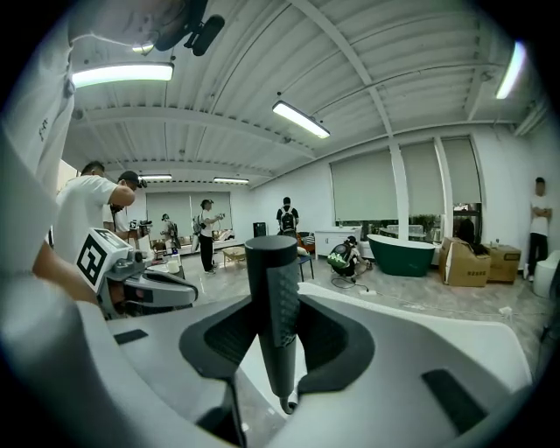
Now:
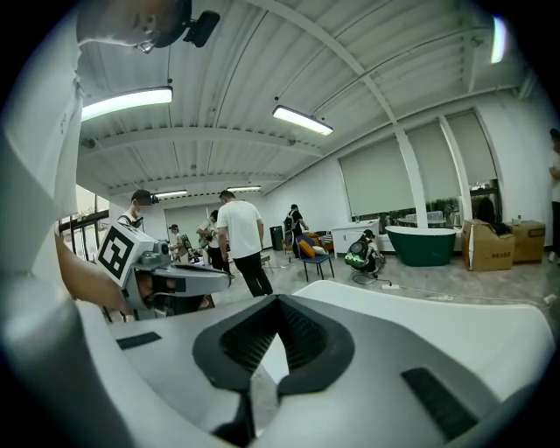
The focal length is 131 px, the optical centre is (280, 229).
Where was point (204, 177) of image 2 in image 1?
[191, 163]
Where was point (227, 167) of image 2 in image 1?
[216, 156]
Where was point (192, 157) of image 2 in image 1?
[182, 142]
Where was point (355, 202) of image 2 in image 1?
[341, 207]
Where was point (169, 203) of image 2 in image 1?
[151, 187]
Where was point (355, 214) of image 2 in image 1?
[339, 219]
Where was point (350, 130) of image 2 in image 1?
[346, 137]
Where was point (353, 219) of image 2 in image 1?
[336, 223]
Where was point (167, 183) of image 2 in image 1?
[152, 165]
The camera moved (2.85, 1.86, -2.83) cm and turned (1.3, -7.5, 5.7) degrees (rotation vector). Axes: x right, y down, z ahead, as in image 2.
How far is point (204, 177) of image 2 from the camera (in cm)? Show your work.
Same point in image 1: (191, 163)
Lens distortion: too large to triangulate
Estimated depth ≈ 318.2 cm
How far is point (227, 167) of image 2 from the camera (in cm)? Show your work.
Same point in image 1: (216, 156)
Lens distortion: too large to triangulate
Estimated depth ≈ 314.8 cm
